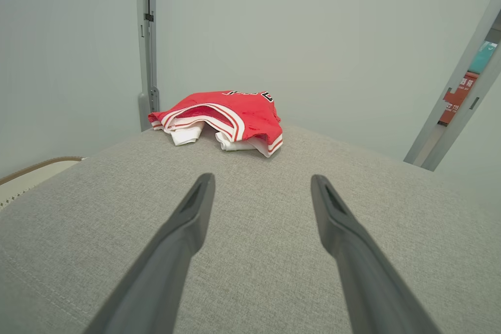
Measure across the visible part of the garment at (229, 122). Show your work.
True size ~ 23.2 cm
Opposite edges: (149, 120), (278, 124)
Size in the image = sqrt((278 - 149)**2 + (124 - 120)**2) = 129 px
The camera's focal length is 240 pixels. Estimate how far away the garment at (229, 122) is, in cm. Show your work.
Distance = focal length * true size / size in the image = 240 * 23.2 / 129 = 43.2 cm
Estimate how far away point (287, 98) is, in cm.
81.3
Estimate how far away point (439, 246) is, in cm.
27.8
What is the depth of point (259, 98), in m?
0.444
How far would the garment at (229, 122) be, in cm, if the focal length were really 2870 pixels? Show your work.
Distance = focal length * true size / size in the image = 2870 * 23.2 / 129 = 516.2 cm
